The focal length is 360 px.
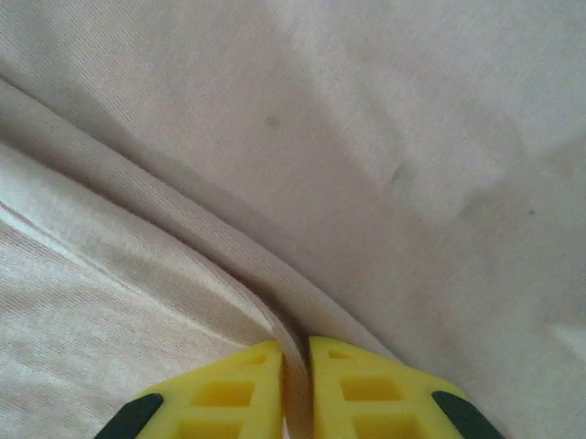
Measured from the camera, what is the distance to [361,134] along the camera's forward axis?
8.5 centimetres

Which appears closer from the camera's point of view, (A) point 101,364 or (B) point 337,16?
(B) point 337,16

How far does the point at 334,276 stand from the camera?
9.3 centimetres

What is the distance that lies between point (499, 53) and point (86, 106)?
95mm

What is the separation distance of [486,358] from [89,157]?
0.379 ft

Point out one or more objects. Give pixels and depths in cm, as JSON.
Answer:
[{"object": "t-shirt", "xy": [412, 137], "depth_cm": 8.5}]

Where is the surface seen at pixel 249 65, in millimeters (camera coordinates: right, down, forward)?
(-10, -35, 81)

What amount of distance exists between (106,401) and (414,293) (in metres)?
0.093

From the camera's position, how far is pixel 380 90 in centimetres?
8.3

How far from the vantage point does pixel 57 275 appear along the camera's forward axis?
0.091 m

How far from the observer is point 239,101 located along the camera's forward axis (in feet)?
0.272

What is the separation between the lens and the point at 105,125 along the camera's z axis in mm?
83

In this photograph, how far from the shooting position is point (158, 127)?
0.083 m

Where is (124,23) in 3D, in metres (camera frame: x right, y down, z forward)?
(-0.038, -0.044, 0.079)

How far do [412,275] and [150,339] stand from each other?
0.073 metres

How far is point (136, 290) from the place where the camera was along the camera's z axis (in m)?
0.085
